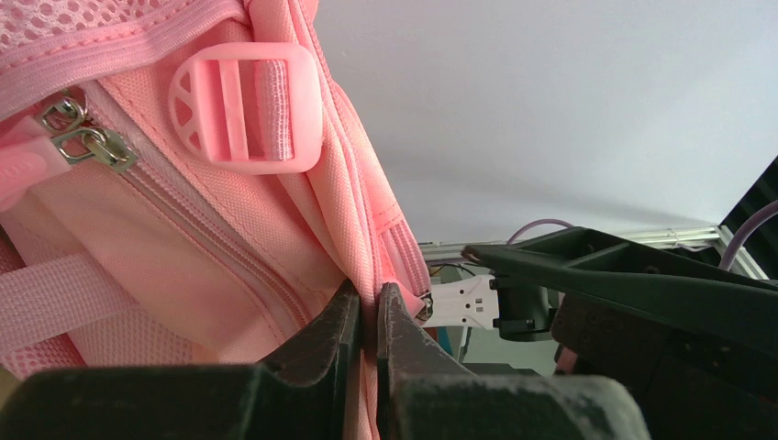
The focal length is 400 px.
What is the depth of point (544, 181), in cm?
75.8
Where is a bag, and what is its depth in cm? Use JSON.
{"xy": [184, 257], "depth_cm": 13.7}
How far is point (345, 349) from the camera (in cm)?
8.3
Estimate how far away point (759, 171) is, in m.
0.759
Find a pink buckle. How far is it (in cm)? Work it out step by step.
Position in the image: (238, 123)
Opposite edges: (169, 108), (321, 108)
Size in the image = 321 − 169 = 152 px
Actual size ≈ 4.7 cm
Distance = focal length × actual size ÷ size in the image = 400 × 4.7 ÷ 152 = 12.4 cm
